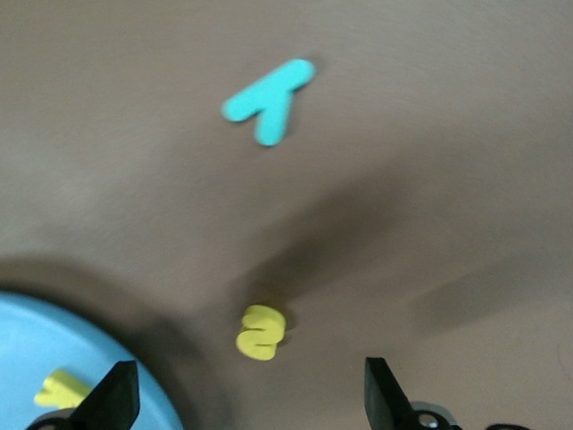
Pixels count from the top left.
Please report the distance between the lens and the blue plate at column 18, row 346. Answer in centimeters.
19.9 centimeters
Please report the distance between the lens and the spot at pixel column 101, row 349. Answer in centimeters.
17.0 centimeters
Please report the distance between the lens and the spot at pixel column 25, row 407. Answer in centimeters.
21.5 centimeters
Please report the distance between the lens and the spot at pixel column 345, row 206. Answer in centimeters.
15.8 centimeters
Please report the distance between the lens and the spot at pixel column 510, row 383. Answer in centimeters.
17.4 centimeters
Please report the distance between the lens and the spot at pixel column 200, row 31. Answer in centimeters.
14.4 centimeters
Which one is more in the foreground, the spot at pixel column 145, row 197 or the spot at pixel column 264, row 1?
the spot at pixel column 264, row 1
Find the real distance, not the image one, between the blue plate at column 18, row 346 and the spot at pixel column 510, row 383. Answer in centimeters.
24.7 centimeters
